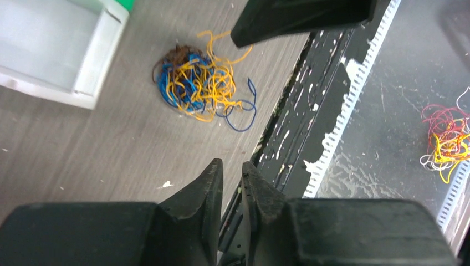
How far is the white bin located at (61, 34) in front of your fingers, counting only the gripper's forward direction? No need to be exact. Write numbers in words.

Seven inches.

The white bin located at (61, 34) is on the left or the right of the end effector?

Left.

